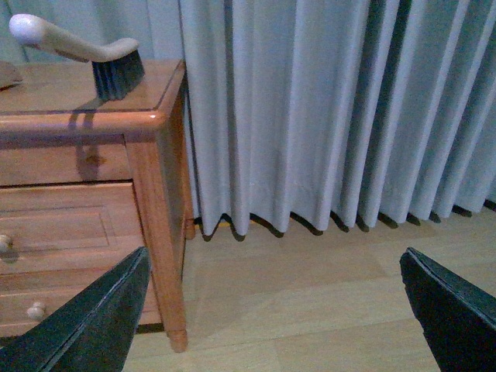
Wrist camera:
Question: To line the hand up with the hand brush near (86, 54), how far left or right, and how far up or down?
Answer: 199 mm left / 27 mm up

